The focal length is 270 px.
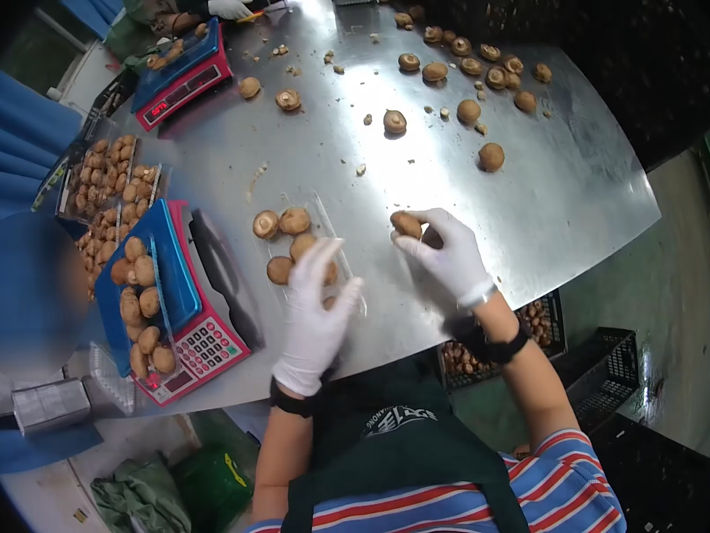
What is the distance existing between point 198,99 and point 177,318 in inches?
22.61

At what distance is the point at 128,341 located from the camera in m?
0.328

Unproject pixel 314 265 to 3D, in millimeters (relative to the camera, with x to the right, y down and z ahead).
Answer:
(-43, -1, 285)

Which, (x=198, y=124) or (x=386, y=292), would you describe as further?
(x=198, y=124)

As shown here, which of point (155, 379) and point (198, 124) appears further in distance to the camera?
point (198, 124)

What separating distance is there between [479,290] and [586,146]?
47.2 centimetres

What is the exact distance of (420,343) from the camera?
0.400 meters

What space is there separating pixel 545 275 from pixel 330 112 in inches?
19.32

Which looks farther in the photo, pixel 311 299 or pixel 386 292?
pixel 386 292

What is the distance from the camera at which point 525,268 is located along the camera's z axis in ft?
1.276

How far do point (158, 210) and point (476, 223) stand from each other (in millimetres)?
530

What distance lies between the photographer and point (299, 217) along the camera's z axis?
0.415 m

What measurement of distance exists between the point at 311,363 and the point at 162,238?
31.5 centimetres

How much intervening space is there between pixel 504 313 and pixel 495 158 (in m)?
0.263

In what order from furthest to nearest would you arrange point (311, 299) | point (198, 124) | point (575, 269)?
point (198, 124) > point (575, 269) > point (311, 299)

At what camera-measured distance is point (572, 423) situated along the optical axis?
22.4cm

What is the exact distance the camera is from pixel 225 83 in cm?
51.8

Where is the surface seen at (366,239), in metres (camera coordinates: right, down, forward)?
(0.018, -0.043, 0.427)

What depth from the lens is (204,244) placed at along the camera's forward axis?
17.84 inches

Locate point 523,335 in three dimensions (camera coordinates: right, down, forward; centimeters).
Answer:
(20.4, 8.3, 27.7)

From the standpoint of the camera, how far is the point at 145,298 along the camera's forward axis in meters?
0.312

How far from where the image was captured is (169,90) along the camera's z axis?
1.508 ft

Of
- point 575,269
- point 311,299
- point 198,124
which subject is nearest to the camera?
point 311,299
